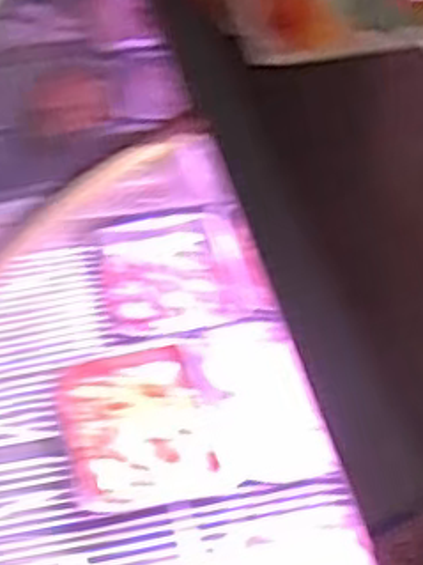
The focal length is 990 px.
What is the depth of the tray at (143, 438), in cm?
136.3
